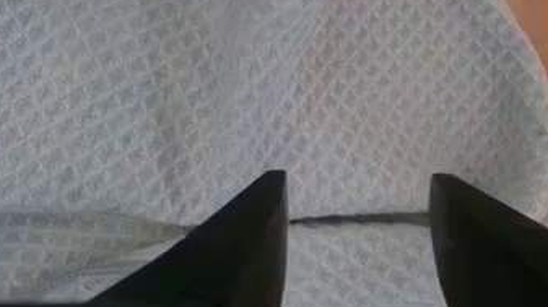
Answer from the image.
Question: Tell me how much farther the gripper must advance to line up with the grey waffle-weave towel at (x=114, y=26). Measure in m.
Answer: That'd be 0.096 metres.

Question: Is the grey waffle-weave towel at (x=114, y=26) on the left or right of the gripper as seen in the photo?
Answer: Left.

